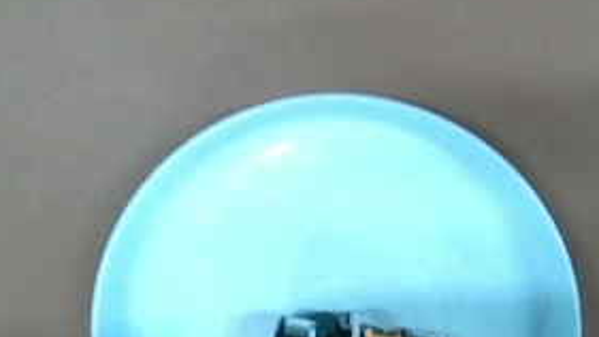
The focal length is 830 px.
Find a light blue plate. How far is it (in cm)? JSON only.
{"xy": [335, 201], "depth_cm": 31.9}
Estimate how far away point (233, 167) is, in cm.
31.3
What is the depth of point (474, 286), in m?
0.325
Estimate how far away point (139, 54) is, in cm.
31.6
